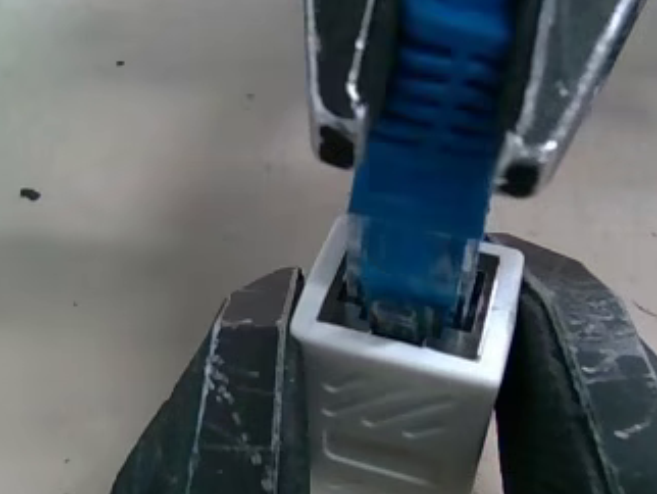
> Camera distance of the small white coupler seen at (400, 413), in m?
about 0.079 m
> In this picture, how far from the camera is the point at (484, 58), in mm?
about 63 mm
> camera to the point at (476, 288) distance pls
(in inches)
about 3.1 in
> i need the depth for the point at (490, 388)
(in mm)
about 74 mm
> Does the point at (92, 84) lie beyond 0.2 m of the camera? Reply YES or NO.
NO
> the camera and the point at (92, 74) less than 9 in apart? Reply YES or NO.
YES
